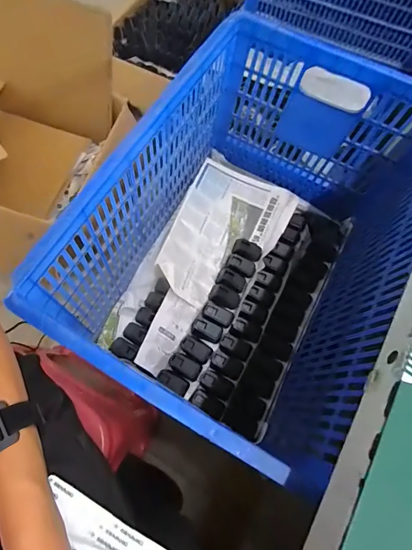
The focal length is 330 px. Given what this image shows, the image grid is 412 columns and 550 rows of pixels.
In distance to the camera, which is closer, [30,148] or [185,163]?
[185,163]

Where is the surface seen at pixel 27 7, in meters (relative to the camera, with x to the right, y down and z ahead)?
(-0.426, -0.639, 0.713)

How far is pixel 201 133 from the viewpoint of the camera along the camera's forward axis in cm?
75.7

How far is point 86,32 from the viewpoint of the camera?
76.2 cm

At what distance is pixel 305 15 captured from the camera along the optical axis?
0.99 metres

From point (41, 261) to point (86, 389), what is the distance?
28.1cm

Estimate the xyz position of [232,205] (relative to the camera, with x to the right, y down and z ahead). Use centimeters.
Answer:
(6.4, -18.7, 87.0)

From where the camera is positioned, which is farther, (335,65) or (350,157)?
(350,157)

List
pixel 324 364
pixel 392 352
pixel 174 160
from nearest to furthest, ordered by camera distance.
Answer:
pixel 392 352
pixel 324 364
pixel 174 160

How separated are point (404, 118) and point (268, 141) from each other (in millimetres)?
282

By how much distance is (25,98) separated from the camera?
95.7 centimetres

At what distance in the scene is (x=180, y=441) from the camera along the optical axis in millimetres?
925

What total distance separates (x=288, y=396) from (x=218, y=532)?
0.47m

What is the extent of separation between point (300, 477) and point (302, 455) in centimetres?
3.2

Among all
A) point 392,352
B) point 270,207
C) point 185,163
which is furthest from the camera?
point 270,207

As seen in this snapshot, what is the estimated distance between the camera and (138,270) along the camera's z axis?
807mm

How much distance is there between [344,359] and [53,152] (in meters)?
0.98

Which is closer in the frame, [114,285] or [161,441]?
[114,285]

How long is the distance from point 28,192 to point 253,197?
0.70 m

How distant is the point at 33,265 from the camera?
401 mm

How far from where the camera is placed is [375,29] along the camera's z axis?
95.5cm

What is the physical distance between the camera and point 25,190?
0.97 metres

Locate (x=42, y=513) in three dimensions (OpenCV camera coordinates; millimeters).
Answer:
(-123, 176, 236)
